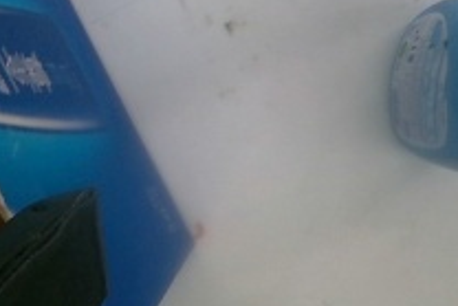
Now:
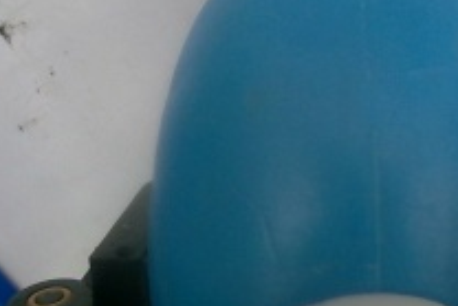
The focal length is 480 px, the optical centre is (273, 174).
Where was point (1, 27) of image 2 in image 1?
[228, 23]
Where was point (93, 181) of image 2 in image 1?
[264, 141]
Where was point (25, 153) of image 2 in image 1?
[219, 114]
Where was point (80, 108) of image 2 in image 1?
[268, 86]
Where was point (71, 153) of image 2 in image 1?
[253, 117]
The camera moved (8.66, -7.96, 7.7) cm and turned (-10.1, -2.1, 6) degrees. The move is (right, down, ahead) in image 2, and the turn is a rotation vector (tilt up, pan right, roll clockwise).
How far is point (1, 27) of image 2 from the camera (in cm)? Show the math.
In image 1: (228, 23)
Lens distortion: small
With the camera's turn undone = (228, 23) rotated by (10.1, 2.1, -6) degrees = (222, -70)
Shift in x = 222 - 1 = 221 px
Pixels from centre = 222 - 273 = -51 px
Depth = (focal length × move right - pixels from centre × move ahead) / shift = (480 × 8.66 - (-51) × 7.7) / 221 = (4156.8 - (-392.7)) / 221 = 4549.5 / 221 = 20.6 cm
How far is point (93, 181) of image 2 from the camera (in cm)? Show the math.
In image 1: (264, 141)
Lens distortion: small
With the camera's turn undone = (264, 141) rotated by (10.1, 2.1, -6) degrees = (274, 54)
Shift in x = 274 - 93 = 181 px
Pixels from centre = 274 - 273 = 1 px
Depth = (focal length × move right - pixels from centre × move ahead) / shift = (480 × 8.66 - 1 × 7.7) / 181 = (4156.8 - 7.7) / 181 = 4149.1 / 181 = 22.9 cm
